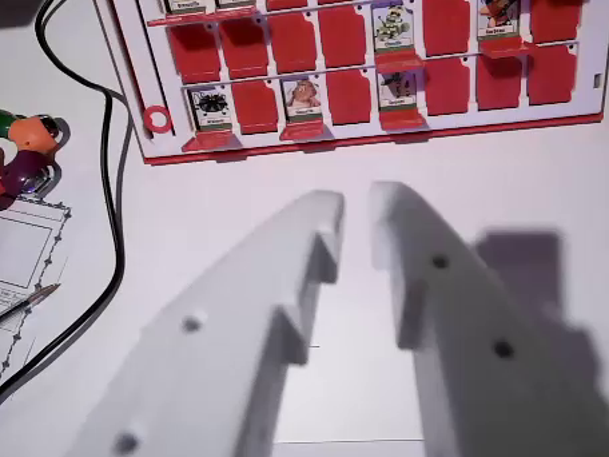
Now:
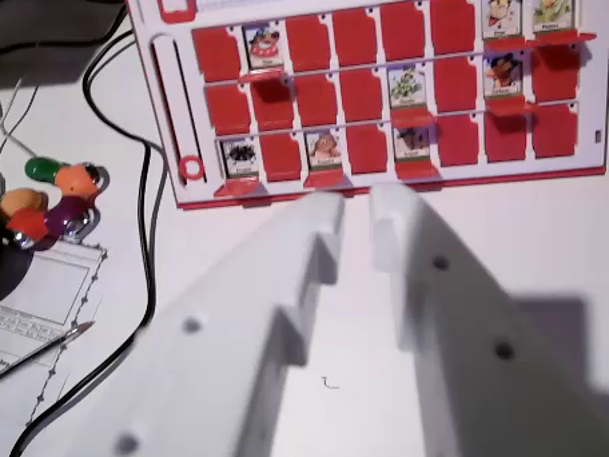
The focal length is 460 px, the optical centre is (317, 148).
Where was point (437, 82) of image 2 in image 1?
[426, 21]
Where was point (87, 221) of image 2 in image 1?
[47, 178]
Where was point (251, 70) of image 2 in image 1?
[219, 8]
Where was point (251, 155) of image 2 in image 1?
[223, 105]
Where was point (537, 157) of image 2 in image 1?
[531, 103]
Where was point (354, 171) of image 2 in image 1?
[335, 122]
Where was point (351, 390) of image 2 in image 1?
[333, 349]
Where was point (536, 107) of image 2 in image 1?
[532, 49]
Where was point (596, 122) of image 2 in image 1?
[596, 65]
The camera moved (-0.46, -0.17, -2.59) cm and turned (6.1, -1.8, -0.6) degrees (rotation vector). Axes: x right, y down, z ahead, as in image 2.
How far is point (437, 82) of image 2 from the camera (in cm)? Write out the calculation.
Same point in image 1: (426, 21)
Lens distortion: small
With the camera's turn undone = (426, 21) rotated by (-6.1, 1.8, 0.6) degrees = (440, 73)
Disparity in y = 73 - 82 = -9 px, too small to triangulate
Depth ≈ 30.8 cm
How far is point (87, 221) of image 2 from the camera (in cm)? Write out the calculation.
Same point in image 1: (47, 178)
Lens distortion: small
With the camera's turn undone = (47, 178) rotated by (-6.1, 1.8, 0.6) degrees = (62, 224)
Disparity in x = 62 - 87 = -25 px
Pixels from centre = 62 - 317 = -255 px
Depth = (focal length * move right - pixels from centre * move ahead) / disparity = (460 * (-0.46) - (-255) * (-2.59)) / (-25) = (-211.6 - 660.45) / (-25) = -872.05 / (-25) = 34.9 cm
